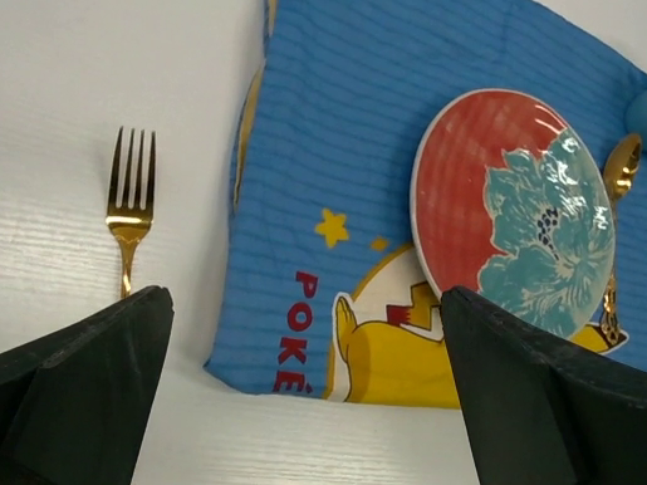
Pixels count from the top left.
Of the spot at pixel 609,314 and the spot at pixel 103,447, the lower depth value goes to the spot at pixel 103,447.
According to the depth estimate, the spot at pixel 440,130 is 374 mm from the camera.
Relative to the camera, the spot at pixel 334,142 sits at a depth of 353 mm.
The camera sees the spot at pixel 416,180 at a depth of 354 mm.
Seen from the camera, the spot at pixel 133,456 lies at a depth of 123 mm.
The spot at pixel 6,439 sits 74 mm from the camera.
